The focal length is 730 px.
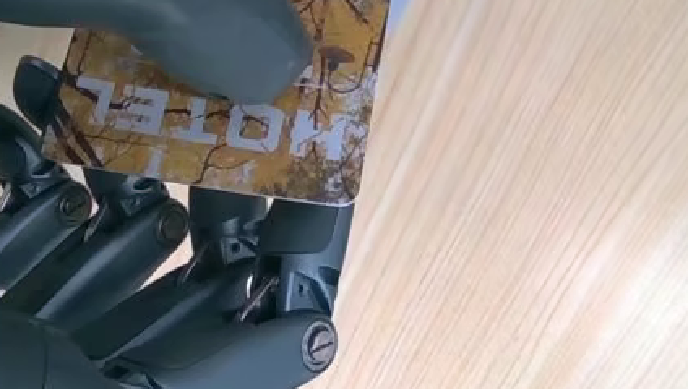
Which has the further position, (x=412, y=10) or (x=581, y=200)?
(x=581, y=200)

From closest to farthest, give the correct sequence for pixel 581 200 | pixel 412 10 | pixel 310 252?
1. pixel 310 252
2. pixel 412 10
3. pixel 581 200

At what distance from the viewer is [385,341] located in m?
0.317

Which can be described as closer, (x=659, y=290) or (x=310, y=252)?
(x=310, y=252)

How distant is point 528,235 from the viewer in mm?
319

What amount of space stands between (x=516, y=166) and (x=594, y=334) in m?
0.123

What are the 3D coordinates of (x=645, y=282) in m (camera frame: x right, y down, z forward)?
(0.145, 0.043, 0.366)

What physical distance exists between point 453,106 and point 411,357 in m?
0.121

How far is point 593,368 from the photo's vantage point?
0.385m

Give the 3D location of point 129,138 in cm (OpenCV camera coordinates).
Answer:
(-3.8, -1.0, 12.3)

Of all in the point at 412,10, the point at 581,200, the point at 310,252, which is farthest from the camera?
the point at 581,200

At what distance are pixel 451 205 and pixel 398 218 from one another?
0.023m

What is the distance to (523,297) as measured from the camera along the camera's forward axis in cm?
33.7

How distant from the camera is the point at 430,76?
260mm

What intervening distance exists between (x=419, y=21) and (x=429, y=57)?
0.014 meters

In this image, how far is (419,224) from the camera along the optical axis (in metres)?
0.292

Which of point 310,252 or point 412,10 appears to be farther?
point 412,10

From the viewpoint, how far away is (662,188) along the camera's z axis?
0.336 m

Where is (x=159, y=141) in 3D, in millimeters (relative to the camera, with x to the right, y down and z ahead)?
(-32, -9, 123)

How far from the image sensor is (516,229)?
1.029ft

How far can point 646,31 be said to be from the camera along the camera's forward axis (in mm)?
288
